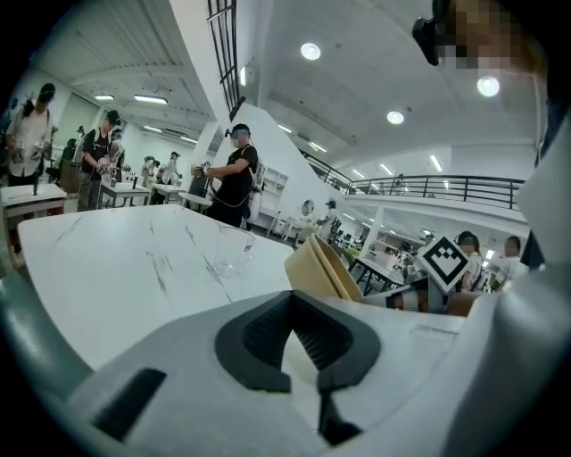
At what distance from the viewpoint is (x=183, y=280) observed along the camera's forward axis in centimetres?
19.9

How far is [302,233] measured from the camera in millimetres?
2427

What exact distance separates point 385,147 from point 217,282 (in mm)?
7841

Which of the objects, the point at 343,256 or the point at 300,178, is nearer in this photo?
the point at 343,256

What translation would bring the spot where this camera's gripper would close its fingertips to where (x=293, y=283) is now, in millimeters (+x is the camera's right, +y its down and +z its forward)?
(0, 26, 72)

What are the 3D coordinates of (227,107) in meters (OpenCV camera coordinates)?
(-1.622, -3.176, 2.689)

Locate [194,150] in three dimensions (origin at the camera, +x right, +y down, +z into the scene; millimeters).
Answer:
(-2194, -1807, 2545)

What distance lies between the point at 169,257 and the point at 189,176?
330.8cm

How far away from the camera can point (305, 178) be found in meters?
4.268

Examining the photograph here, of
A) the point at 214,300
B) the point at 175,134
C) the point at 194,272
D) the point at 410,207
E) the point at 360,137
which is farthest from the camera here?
the point at 360,137

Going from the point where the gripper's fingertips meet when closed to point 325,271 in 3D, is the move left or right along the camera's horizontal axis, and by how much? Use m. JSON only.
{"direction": "right", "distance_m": 0.041}

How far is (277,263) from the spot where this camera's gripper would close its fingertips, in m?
0.359

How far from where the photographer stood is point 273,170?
3855mm

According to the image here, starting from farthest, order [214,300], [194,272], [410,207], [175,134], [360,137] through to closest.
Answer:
[360,137], [175,134], [410,207], [194,272], [214,300]

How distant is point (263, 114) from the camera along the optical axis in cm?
352.0

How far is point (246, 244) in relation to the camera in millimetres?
269

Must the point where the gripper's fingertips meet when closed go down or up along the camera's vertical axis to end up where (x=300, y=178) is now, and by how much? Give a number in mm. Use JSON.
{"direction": "up", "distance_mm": 1612}

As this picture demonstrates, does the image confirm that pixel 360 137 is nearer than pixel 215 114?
No

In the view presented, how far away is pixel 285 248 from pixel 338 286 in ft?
1.697

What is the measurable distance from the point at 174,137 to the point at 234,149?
3.721 m

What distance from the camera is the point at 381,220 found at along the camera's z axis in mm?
4433

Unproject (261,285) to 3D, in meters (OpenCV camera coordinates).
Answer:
(-0.062, 0.137, 0.300)

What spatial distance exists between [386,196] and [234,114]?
590.8cm

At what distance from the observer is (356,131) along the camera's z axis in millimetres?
5191

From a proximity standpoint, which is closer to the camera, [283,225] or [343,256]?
[343,256]

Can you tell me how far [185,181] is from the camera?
2.593 m

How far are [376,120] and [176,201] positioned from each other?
283.76 inches
